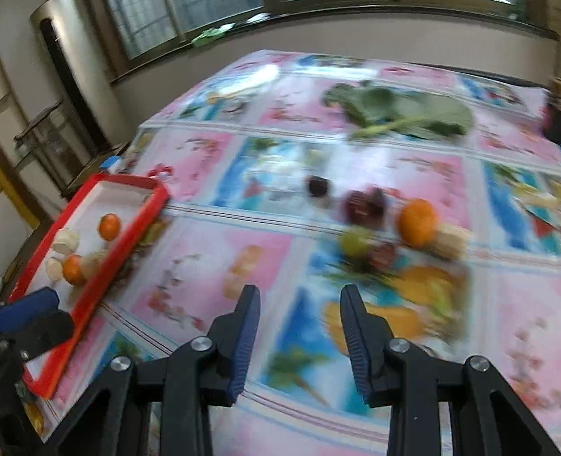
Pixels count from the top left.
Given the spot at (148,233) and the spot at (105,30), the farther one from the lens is the spot at (105,30).
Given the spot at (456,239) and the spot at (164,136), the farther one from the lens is the spot at (164,136).
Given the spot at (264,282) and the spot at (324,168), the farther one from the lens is the spot at (324,168).
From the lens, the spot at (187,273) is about 241 millimetres away.
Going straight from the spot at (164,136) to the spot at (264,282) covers 319 millimetres.
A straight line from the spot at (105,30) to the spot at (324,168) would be 2170 millimetres long.
